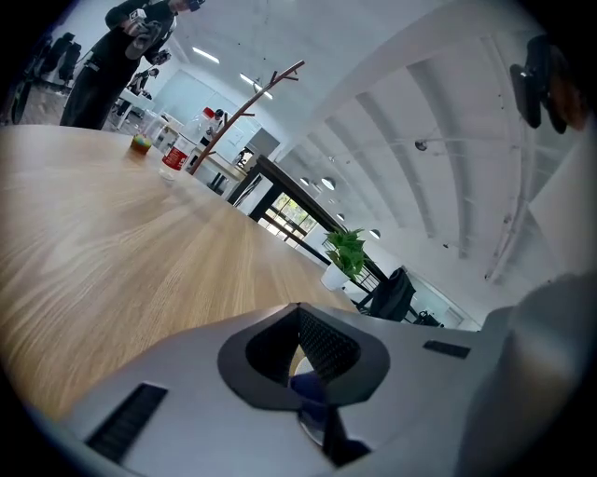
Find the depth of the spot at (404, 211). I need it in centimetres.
about 415.0 centimetres
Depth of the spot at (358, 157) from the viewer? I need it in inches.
about 147.4 inches
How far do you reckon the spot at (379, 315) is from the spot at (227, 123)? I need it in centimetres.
about 174.3 centimetres
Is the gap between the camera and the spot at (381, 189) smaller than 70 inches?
nope
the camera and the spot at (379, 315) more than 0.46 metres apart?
yep
